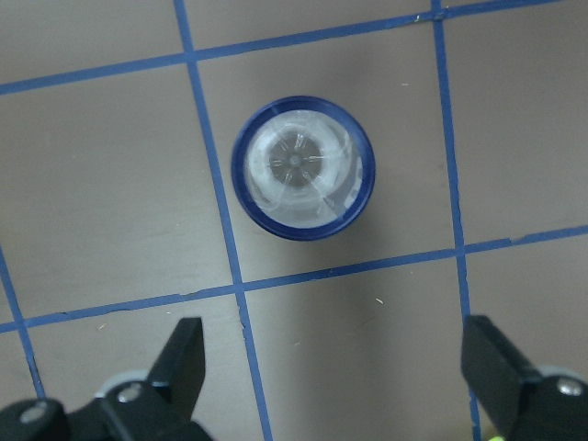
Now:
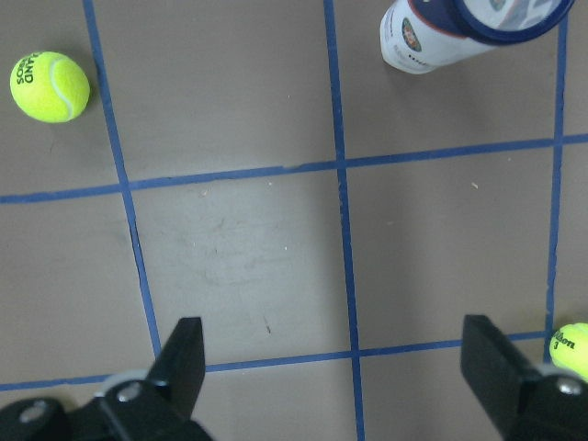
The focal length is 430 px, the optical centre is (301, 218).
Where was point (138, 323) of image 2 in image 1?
out of view
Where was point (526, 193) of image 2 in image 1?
[435, 304]
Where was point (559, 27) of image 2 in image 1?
[446, 139]
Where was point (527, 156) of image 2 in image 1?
[430, 268]
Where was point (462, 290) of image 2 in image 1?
[381, 407]
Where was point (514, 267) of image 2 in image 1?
[433, 380]
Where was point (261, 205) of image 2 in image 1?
[161, 334]
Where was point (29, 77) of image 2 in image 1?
out of view
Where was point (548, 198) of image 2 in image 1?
[459, 308]
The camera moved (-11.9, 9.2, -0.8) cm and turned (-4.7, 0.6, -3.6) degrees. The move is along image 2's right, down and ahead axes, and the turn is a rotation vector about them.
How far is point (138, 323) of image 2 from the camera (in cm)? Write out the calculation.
Match in image 1: out of view, so can't triangulate
Depth by eye: about 51.5 cm
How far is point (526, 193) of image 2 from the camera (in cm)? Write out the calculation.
Match in image 1: (435, 304)
Lens distortion: small
Without the rotation = (435, 304) rotated by (4.7, -0.6, 3.6) degrees = (424, 276)
Disparity in x = 424 - 526 = -102 px
Pixels from centre = 424 - 301 = 123 px
Depth = (focal length * move right - pixels from centre * move ahead) / disparity = (430 * (-11.9) - 123 * (-0.8)) / (-102) = (-5117 - (-98.4)) / (-102) = -5018.6 / (-102) = 49.2 cm
